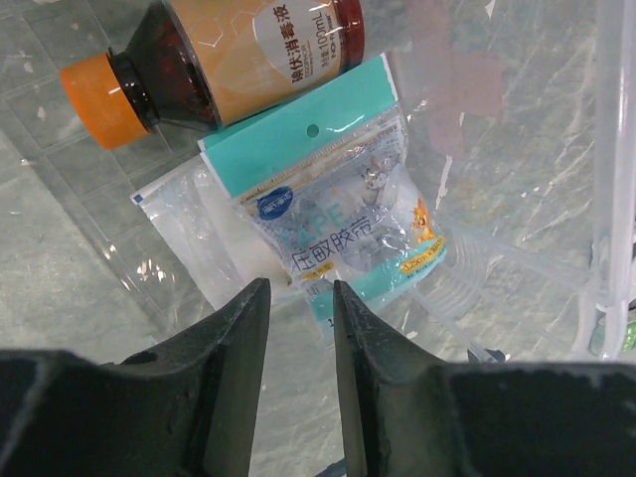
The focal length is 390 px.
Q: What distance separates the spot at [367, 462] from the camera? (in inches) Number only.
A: 2.4
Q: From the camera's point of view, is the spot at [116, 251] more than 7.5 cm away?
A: yes
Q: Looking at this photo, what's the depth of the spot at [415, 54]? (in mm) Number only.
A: 193
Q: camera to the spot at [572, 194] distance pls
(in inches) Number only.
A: 10.8
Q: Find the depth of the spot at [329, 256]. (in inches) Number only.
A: 6.3
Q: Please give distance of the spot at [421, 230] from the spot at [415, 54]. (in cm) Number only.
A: 9.3
